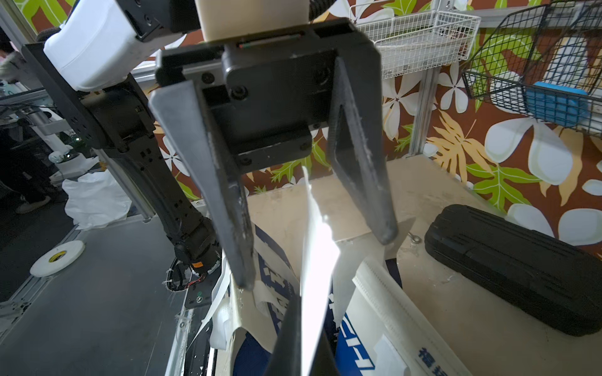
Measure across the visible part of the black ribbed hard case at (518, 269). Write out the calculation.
True span: about 14.4 cm
Edges: (504, 300), (537, 232)
Span in pixels = sqrt((537 - 504)^2 + (300 - 232)^2) = 76 px
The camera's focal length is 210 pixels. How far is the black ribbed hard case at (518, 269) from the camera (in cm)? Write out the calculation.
Depth = focal length * true span / span in pixels = 210 * 14.4 / 76 = 39.8 cm
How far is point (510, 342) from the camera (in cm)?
34.4
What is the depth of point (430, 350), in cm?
14.5
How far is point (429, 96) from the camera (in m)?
0.72
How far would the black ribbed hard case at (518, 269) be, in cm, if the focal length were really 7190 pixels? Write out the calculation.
Depth = focal length * true span / span in pixels = 7190 * 14.4 / 76 = 1362.3 cm
